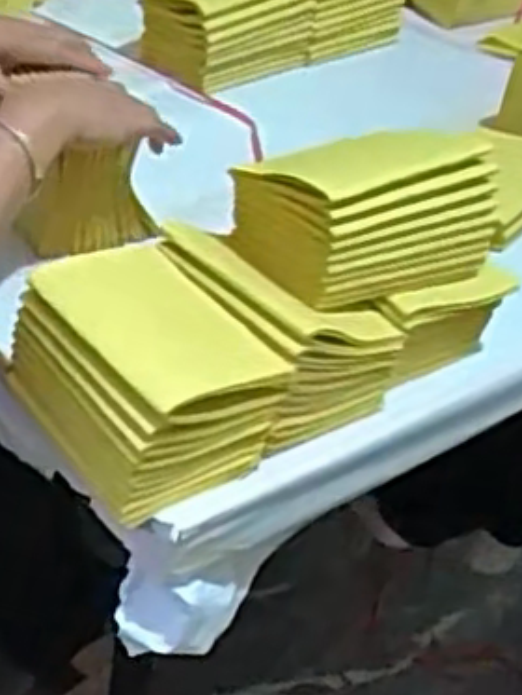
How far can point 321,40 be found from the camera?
4.097 feet

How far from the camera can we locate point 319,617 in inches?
64.63

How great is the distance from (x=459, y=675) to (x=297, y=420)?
95.3 centimetres

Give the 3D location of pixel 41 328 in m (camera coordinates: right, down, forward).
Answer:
(-0.144, -0.012, 0.744)

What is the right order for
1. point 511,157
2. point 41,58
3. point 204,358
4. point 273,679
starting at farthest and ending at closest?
point 273,679
point 511,157
point 41,58
point 204,358

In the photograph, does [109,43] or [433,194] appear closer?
[433,194]

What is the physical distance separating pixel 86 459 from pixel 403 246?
26.8 centimetres

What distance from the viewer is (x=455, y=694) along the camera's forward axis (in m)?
1.619

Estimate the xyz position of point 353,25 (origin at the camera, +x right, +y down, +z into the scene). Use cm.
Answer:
(9.8, -34.8, 125.2)

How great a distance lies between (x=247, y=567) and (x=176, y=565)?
9.0cm

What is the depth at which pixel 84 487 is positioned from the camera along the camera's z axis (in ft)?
2.547

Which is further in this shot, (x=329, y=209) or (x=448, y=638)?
(x=448, y=638)

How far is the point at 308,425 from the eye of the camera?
0.800m

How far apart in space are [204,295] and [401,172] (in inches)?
6.20

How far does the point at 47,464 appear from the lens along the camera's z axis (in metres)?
0.818

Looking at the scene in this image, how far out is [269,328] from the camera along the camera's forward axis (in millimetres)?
768

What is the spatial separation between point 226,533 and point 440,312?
0.745 ft

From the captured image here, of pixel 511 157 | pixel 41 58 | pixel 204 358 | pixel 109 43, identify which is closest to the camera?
pixel 204 358

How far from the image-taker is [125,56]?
125.2 centimetres

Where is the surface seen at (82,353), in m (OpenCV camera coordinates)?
(-0.112, 0.003, 0.713)

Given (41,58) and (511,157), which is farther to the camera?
(511,157)

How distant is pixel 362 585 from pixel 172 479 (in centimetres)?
96.2

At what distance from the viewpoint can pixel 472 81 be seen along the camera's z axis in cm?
135.9
